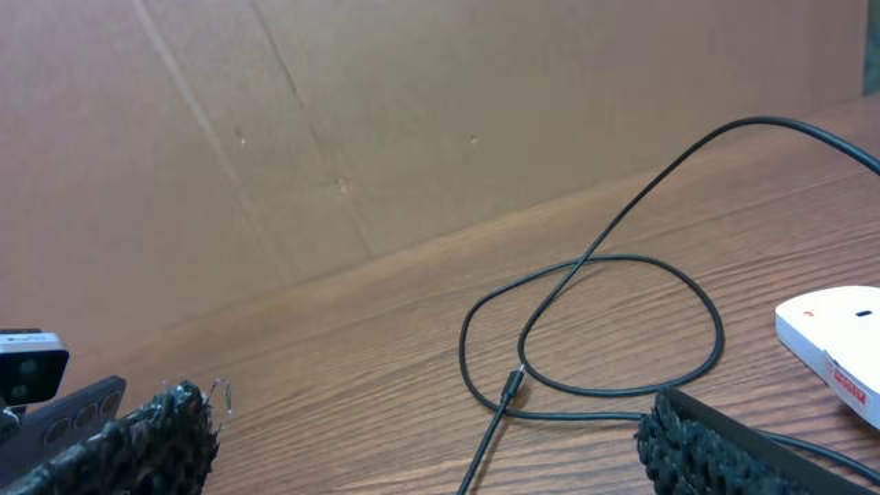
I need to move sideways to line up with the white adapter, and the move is 24 cm to the right.
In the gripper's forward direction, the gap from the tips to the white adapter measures 15 cm.
